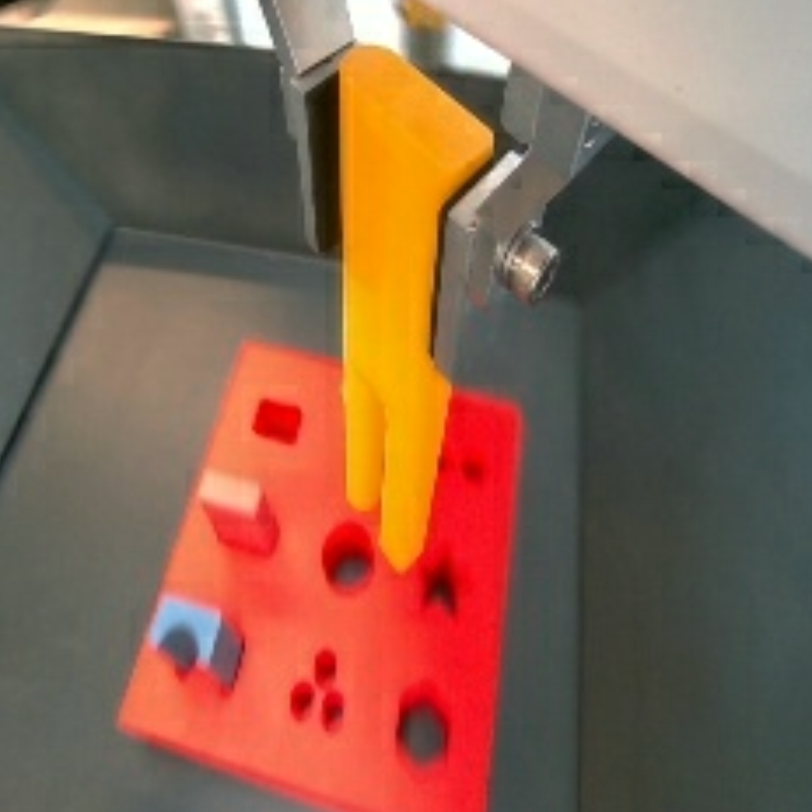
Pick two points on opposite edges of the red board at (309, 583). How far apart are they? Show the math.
Physical span ~ 22.6 cm
Edge pixels: (176, 552), (500, 628)
Span in the image = sqrt((500 - 176)**2 + (628 - 552)**2) = 333 px
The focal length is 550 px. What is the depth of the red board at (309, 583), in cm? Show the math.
Depth = focal length * physical span / span in the image = 550 * 22.6 / 333 = 37.3 cm
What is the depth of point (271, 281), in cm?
55.1
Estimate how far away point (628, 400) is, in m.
0.435
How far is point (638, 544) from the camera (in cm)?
38.4
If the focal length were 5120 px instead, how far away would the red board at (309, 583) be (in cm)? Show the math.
Depth = focal length * physical span / span in the image = 5120 * 22.6 / 333 = 347.5 cm
